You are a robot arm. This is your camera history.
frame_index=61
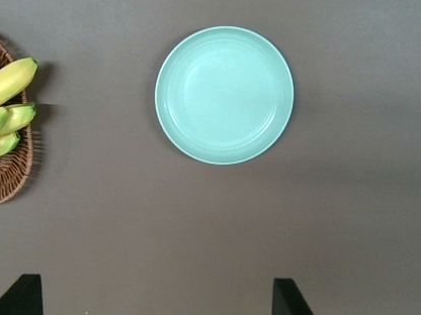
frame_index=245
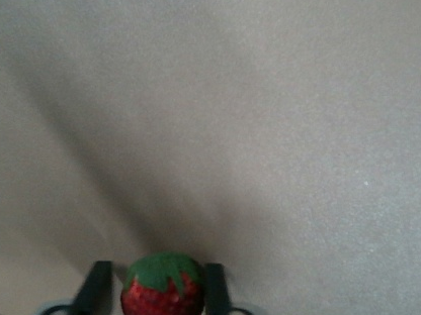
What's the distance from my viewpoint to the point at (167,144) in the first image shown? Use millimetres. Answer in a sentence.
From the look of it, the point at (167,144) in the first image shown is 602 mm from the camera.
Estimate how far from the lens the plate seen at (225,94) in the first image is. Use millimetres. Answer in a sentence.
In camera coordinates, the plate seen at (225,94) in the first image has a depth of 580 mm.
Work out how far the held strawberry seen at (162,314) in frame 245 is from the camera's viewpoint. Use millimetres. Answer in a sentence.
The depth at the held strawberry seen at (162,314) in frame 245 is 137 mm.
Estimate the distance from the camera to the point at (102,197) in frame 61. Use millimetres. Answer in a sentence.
The point at (102,197) in frame 61 lies at roughly 621 mm from the camera.
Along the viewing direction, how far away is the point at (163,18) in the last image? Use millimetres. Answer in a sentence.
The point at (163,18) in the last image lies at roughly 144 mm from the camera.
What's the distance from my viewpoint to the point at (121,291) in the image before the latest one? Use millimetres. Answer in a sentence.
The point at (121,291) in the image before the latest one appears at a camera distance of 669 mm.
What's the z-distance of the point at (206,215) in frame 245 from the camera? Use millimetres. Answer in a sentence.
Measured from the camera, the point at (206,215) in frame 245 is 154 mm away.
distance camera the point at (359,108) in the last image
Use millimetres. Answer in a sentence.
The picture puts the point at (359,108) in the last image at a depth of 146 mm.
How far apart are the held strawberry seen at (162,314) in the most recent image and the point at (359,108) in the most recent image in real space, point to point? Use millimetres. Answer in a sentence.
The distance separating the held strawberry seen at (162,314) in the most recent image and the point at (359,108) in the most recent image is roughly 102 mm.
